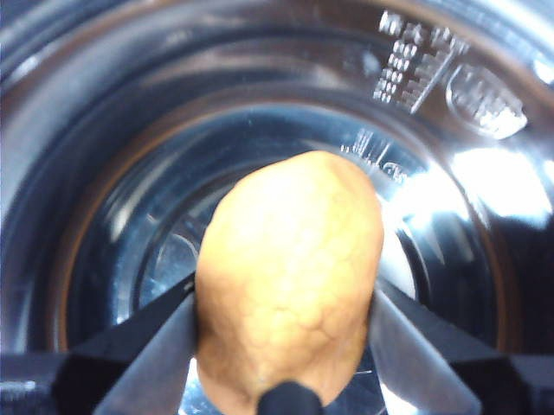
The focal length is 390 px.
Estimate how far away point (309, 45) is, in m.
0.127
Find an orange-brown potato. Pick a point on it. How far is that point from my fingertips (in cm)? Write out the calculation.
Where the fingertips would meet: pixel (283, 281), depth ≈ 13.4 cm
Orange-brown potato: pixel (290, 277), depth ≈ 9.4 cm
Ahead = object depth - fingertip depth = 9.4 - 13.4 = -4.0 cm
Right of the fingertips ≈ 0.2 cm
Down from the fingertips ≈ -0.9 cm
Distance = √(ahead² + right² + down²) = √((-4.0)² + 0.2² + (-0.9)²) = 4.1 cm
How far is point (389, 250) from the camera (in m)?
0.180
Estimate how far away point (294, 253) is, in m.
0.097
